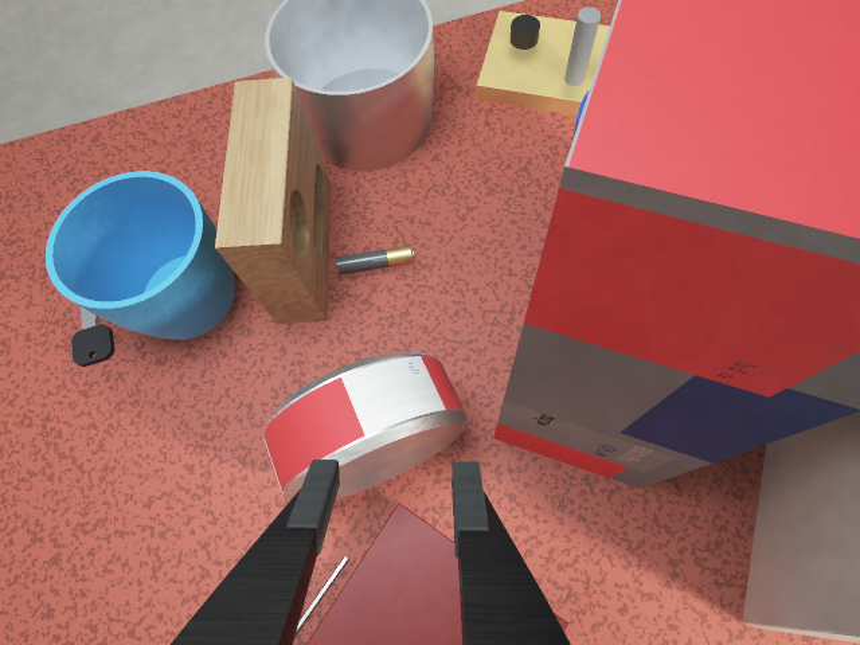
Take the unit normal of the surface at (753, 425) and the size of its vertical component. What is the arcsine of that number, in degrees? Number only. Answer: 0
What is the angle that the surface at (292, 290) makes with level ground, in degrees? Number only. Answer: 90
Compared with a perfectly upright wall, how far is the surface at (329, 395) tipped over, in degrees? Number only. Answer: 84
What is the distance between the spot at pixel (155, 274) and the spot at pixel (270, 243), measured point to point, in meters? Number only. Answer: 0.13
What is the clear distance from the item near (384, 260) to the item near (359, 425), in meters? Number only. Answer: 0.08
